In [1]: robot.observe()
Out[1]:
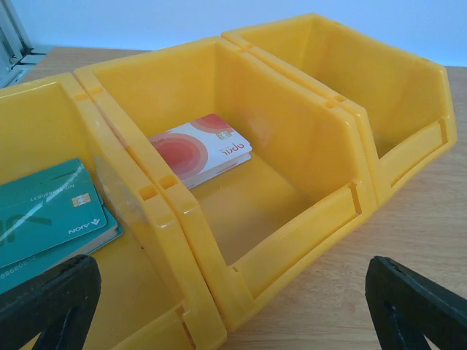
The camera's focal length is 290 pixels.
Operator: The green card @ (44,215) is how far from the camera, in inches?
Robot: 6.9
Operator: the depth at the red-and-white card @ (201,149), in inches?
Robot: 8.9
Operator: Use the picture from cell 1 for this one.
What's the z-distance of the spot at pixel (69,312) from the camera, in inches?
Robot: 3.2
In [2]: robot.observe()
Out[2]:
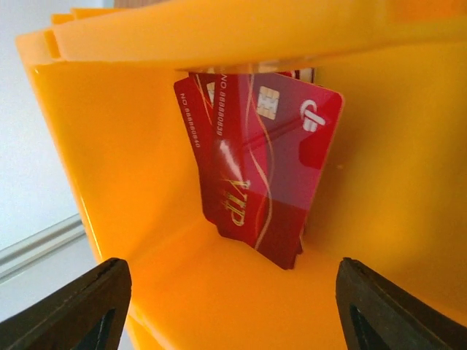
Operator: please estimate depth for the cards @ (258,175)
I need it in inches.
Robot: 4.9
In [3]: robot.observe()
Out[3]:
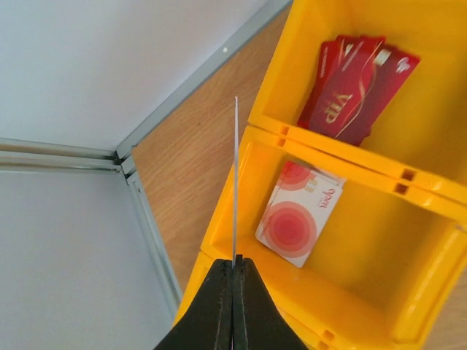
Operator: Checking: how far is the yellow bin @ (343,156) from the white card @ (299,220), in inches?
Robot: 3.7
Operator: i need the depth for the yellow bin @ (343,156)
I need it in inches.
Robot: 7.7
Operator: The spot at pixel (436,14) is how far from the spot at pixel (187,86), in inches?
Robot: 11.2
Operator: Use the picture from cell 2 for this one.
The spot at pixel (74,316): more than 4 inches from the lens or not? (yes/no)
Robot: No.
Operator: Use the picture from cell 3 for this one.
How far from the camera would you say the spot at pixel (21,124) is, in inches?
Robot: 13.4
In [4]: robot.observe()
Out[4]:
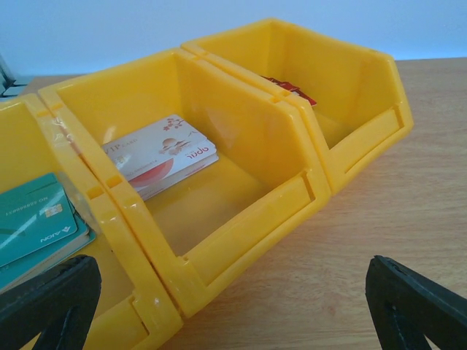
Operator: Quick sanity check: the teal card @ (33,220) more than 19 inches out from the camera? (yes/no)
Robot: No.
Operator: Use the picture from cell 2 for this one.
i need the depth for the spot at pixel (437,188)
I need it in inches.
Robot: 3.8
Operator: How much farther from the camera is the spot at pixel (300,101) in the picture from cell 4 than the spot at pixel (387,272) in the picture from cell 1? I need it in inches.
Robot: 4.0
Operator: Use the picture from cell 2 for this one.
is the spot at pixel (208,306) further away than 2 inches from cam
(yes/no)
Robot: Yes.
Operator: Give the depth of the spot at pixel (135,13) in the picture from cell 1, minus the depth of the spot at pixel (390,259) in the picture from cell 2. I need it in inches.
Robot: 10.2
